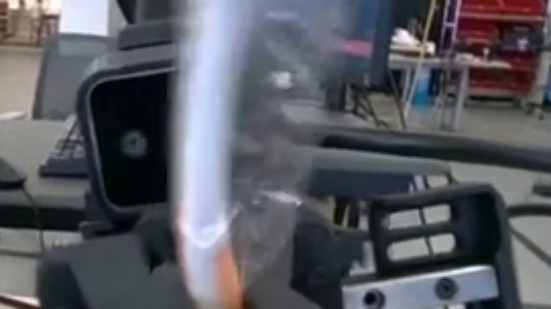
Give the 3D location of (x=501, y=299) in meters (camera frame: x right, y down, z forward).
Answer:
(0.061, 0.041, 0.198)

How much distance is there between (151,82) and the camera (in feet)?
0.644

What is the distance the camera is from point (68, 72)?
3233 mm

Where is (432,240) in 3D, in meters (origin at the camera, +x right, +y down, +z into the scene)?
(0.045, 0.026, 0.207)

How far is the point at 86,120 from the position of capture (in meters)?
0.195

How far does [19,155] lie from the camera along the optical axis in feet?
3.573

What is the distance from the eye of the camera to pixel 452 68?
5.243 metres

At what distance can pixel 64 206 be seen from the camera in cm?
91.6

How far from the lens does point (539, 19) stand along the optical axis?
5290 mm

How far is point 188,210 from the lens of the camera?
0.094 meters

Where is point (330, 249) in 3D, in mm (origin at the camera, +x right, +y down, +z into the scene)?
(14, 26, 189)

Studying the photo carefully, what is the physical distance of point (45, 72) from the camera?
10.440 ft
